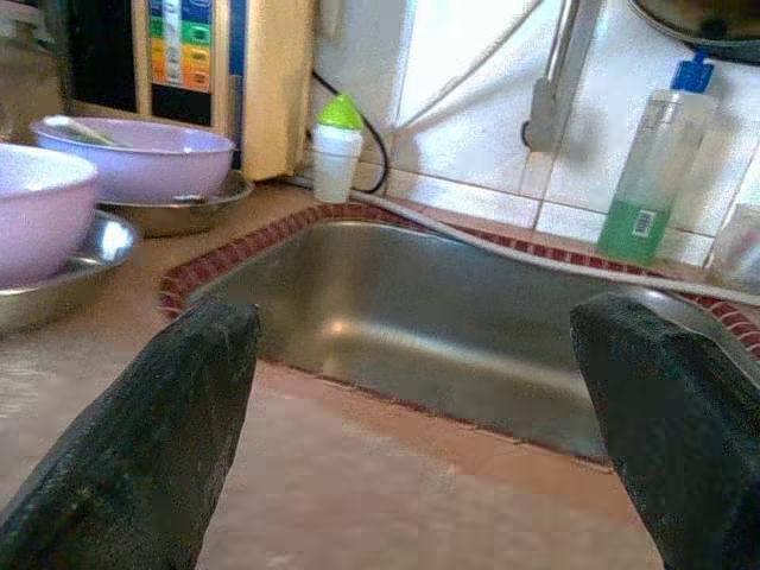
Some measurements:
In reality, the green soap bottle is 57 mm wide.
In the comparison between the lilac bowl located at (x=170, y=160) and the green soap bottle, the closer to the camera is the lilac bowl.
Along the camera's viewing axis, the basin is 537 mm out.
